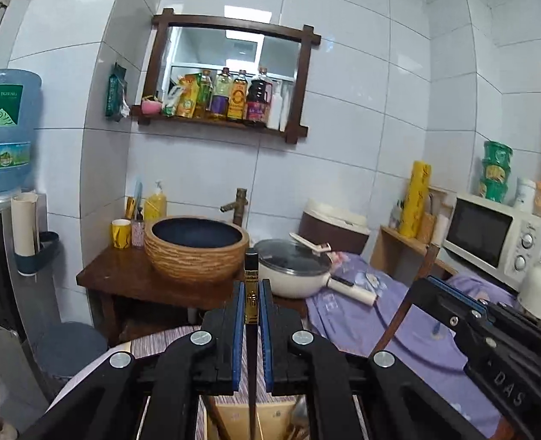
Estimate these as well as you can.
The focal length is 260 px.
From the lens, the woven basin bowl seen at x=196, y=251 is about 76 centimeters away.
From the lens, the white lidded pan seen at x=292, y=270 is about 81 centimeters away.
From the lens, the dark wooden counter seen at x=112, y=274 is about 77 centimeters away.
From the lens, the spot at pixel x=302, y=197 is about 122 centimeters away.
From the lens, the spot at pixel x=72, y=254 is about 73 centimeters away.
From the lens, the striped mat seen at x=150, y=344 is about 51 centimeters away.
